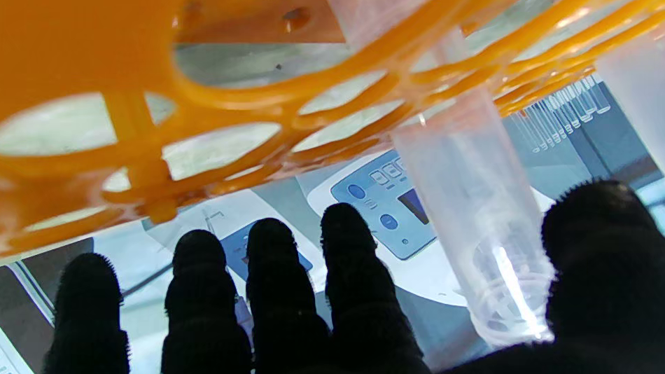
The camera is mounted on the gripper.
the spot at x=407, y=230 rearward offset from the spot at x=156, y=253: 182 mm
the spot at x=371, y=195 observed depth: 642 mm
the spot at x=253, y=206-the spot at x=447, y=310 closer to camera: the spot at x=253, y=206
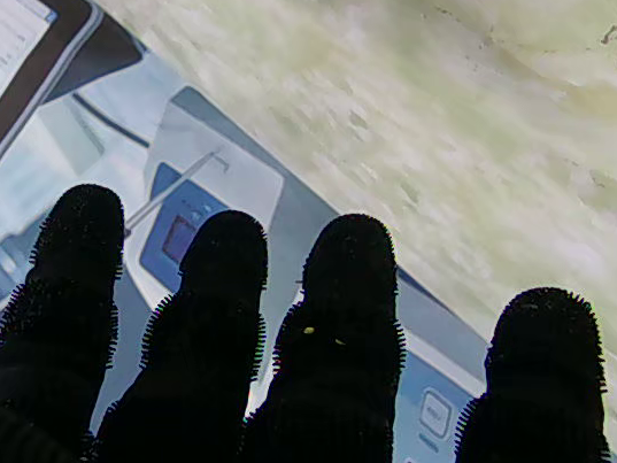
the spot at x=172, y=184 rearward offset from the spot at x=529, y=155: 383 mm
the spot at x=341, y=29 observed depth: 268 mm
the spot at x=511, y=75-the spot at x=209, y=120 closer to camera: the spot at x=511, y=75
